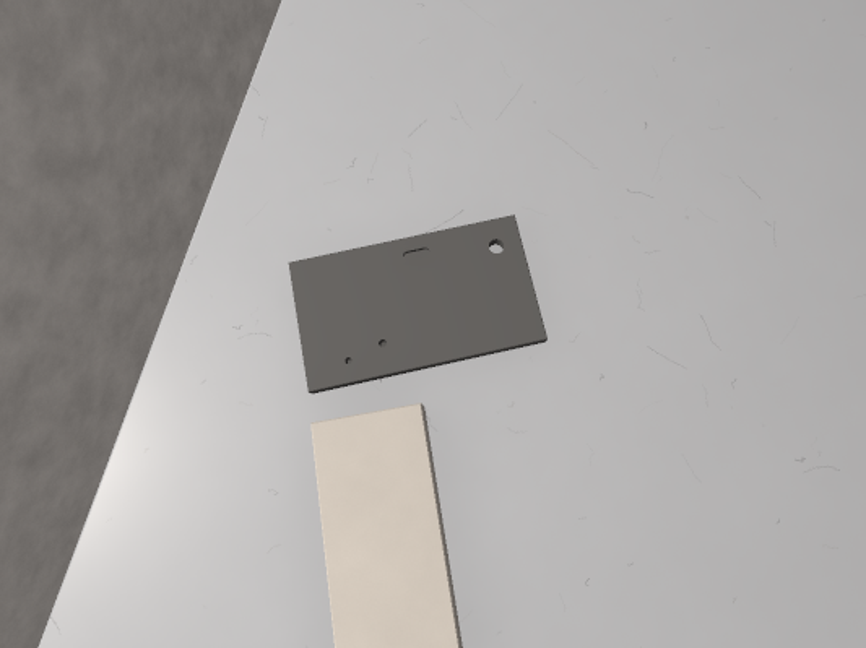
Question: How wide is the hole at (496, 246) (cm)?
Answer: 1 cm

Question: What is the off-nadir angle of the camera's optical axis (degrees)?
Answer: 13°

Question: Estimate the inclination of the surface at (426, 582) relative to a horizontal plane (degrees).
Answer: 0°

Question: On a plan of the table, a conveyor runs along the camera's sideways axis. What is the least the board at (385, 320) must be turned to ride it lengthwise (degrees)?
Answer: 12°

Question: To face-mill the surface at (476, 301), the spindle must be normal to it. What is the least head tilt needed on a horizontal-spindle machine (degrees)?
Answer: 90°

